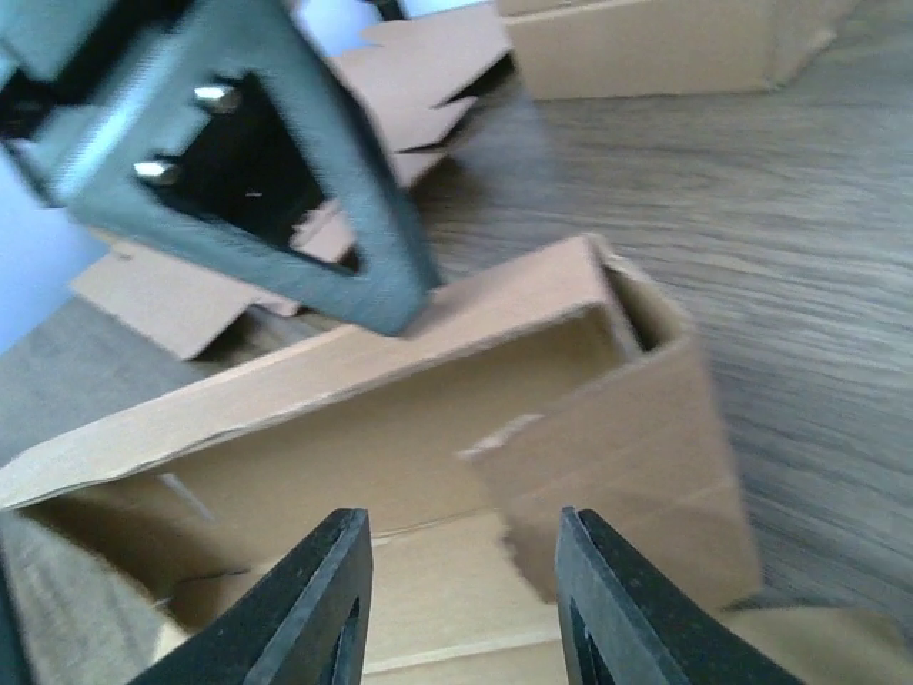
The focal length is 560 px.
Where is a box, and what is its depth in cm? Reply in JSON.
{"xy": [578, 49], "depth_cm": 37.5}
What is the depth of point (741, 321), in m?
0.222
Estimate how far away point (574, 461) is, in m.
0.114
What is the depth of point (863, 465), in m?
0.169
